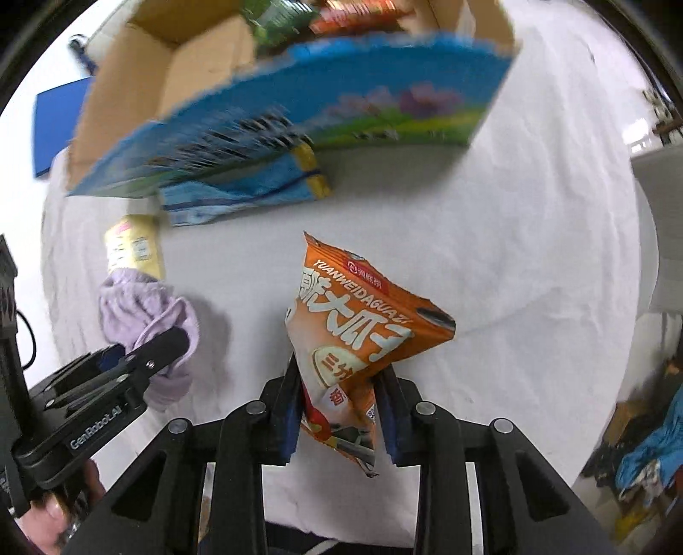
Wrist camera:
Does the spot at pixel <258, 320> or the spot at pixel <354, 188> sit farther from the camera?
the spot at pixel <258, 320>
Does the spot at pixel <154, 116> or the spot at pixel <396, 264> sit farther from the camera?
the spot at pixel <154, 116>
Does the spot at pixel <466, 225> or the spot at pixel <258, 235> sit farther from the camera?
the spot at pixel <258, 235>
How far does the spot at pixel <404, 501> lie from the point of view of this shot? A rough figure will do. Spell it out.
eighteen centimetres
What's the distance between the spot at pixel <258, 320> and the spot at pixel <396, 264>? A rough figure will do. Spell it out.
eleven centimetres
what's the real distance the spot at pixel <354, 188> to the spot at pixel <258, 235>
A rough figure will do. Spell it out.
eight centimetres
